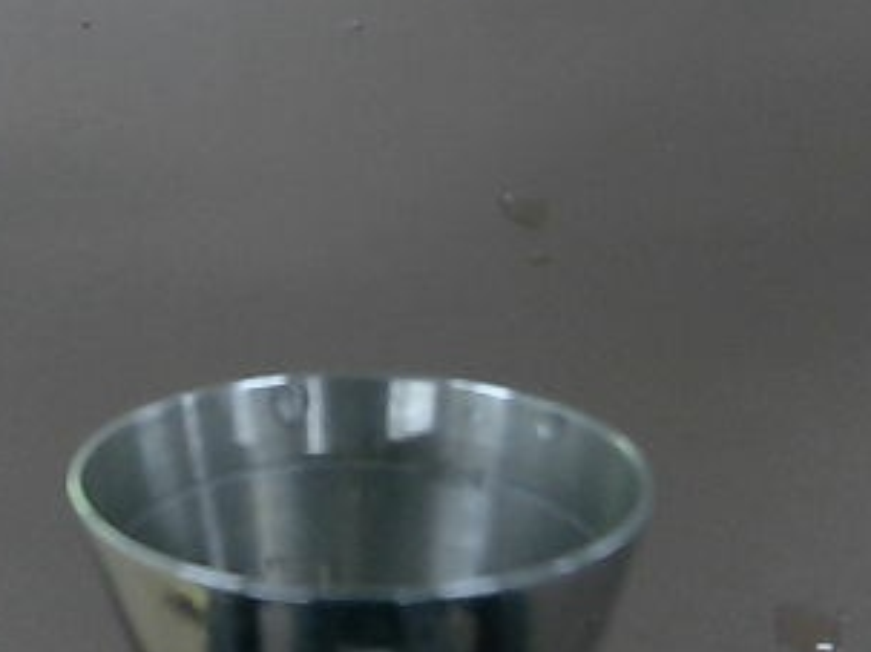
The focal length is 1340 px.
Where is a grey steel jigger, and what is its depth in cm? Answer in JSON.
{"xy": [280, 616], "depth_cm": 10.1}
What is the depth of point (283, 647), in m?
0.102
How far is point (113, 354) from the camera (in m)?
0.345
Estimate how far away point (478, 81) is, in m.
0.417
